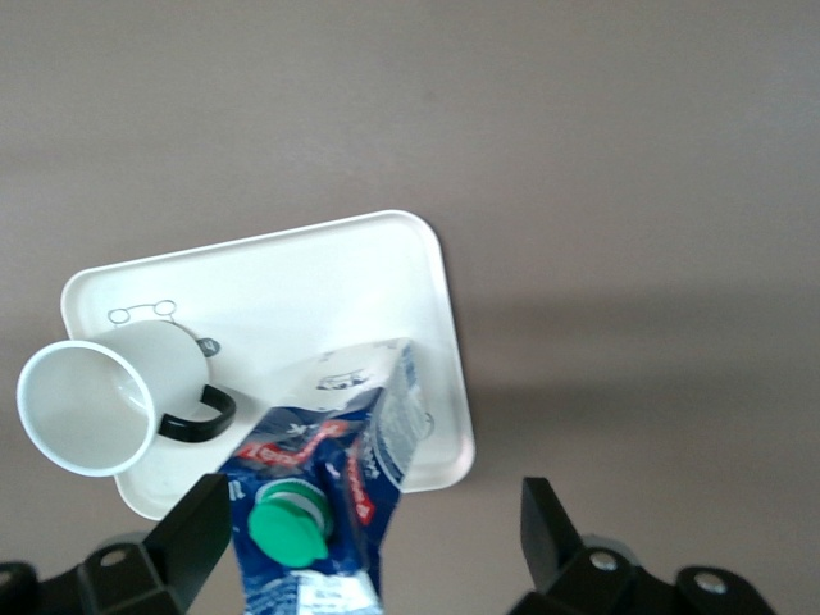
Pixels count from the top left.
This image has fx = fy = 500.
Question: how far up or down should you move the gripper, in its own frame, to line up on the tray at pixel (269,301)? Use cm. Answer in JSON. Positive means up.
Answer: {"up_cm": 3.9}

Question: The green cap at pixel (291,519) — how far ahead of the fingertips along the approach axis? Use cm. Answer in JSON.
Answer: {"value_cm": 2.3}

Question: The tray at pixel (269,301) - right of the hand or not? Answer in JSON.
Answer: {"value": false}

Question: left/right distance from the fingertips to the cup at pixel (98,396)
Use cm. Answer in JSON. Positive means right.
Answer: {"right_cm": -23.5}

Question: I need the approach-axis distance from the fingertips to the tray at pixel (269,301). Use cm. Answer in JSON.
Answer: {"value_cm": 23.2}

